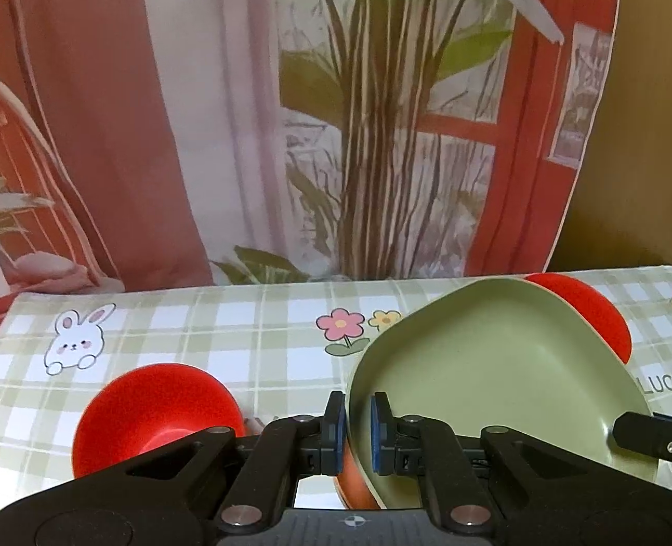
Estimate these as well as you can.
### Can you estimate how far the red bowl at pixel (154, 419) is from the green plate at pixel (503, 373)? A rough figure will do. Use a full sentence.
The segment joining the green plate at pixel (503, 373) and the red bowl at pixel (154, 419) has a length of 22 centimeters.

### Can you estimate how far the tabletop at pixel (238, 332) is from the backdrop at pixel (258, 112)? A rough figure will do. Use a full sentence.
The segment joining the backdrop at pixel (258, 112) and the tabletop at pixel (238, 332) has a length of 18 centimeters.

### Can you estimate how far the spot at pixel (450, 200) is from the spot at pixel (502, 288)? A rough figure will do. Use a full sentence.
The segment joining the spot at pixel (502, 288) and the spot at pixel (450, 200) has a length of 17 centimeters.

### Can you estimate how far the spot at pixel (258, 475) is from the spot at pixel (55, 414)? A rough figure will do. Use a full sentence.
The segment joining the spot at pixel (55, 414) and the spot at pixel (258, 475) has a length of 28 centimeters.

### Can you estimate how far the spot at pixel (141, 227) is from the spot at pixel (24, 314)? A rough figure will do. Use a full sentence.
The segment joining the spot at pixel (24, 314) and the spot at pixel (141, 227) has a length of 18 centimeters.

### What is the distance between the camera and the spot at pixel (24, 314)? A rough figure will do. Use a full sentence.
The photo places the spot at pixel (24, 314) at a depth of 33 centimeters.

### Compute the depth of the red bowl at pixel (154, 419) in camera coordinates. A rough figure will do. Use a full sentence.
The range from the camera to the red bowl at pixel (154, 419) is 23 centimeters.

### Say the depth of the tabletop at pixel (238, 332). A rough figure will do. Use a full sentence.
The depth at the tabletop at pixel (238, 332) is 32 centimeters.

